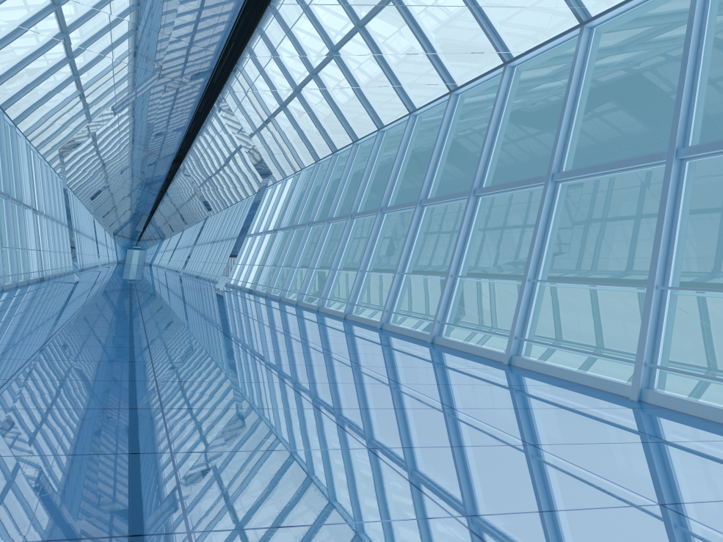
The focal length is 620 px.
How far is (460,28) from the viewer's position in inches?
307

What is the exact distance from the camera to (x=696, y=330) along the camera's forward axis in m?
48.1

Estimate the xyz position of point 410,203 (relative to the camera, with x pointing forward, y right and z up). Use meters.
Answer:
(12.24, 0.96, 1.28)

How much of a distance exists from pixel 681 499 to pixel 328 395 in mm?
2516

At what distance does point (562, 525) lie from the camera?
283 cm

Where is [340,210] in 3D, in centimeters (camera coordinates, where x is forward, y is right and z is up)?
(3337, -112, 314)

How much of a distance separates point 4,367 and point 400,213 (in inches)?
1137

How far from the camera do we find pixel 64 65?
10.3 metres

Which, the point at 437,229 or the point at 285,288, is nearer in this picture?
the point at 285,288

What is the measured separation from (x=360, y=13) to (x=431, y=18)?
103 cm

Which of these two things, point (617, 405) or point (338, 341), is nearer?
point (617, 405)

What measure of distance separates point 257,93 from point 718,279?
48025mm

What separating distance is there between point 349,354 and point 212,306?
7.44 meters

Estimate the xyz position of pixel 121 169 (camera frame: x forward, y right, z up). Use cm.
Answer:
(2200, -852, 347)

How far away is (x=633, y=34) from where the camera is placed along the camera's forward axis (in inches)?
1876

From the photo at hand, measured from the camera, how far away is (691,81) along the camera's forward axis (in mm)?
6249

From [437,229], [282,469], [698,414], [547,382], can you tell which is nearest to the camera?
[282,469]

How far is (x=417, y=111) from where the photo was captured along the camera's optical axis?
1361 cm

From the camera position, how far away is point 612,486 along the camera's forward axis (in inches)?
133

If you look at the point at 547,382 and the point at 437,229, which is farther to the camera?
the point at 437,229

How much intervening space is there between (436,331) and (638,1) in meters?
5.36

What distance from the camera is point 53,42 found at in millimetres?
9123

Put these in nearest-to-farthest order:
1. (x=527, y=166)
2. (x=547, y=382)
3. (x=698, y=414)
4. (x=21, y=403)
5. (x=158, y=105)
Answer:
(x=21, y=403), (x=698, y=414), (x=547, y=382), (x=158, y=105), (x=527, y=166)
